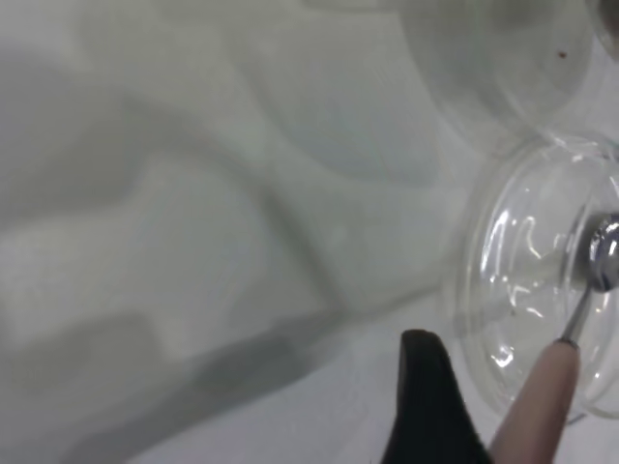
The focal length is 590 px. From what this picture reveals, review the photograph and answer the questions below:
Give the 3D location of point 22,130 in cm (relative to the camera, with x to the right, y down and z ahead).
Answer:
(-4.8, -1.8, 9.9)

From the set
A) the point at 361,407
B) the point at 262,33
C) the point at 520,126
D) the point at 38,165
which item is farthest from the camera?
the point at 520,126

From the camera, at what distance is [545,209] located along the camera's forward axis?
0.189 meters

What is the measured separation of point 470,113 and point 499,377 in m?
0.079

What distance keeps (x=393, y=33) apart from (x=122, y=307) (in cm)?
9.1

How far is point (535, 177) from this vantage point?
18.5 centimetres

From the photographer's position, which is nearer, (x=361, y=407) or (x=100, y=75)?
(x=100, y=75)

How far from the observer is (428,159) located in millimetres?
157

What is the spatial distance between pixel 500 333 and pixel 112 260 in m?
0.119

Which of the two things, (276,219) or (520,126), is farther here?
(520,126)

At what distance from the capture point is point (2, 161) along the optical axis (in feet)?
0.319

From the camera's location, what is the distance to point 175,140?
0.115 meters

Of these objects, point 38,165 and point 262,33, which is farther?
point 262,33

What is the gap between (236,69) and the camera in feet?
0.399

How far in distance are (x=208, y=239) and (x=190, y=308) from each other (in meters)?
0.014

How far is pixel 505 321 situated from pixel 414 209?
0.171 feet

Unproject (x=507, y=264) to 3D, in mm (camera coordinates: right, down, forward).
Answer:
(57, 8, 179)

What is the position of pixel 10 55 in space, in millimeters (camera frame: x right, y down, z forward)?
(-50, -30, 97)

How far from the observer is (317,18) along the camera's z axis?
133mm

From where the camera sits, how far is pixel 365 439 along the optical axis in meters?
0.149

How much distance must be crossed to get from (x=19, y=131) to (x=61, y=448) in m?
0.055

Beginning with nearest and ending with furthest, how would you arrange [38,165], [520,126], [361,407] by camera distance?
[38,165] < [361,407] < [520,126]

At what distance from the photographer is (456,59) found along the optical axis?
0.161 m
